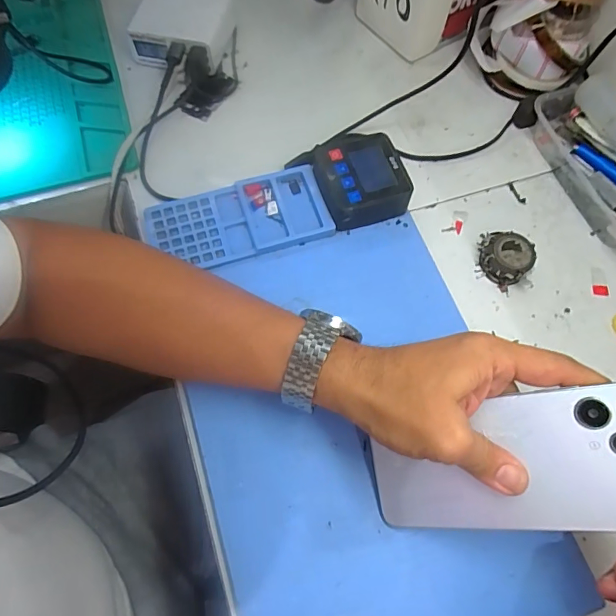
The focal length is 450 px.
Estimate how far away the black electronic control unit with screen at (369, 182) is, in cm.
39.4
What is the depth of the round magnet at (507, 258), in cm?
38.3
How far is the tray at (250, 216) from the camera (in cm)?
38.6
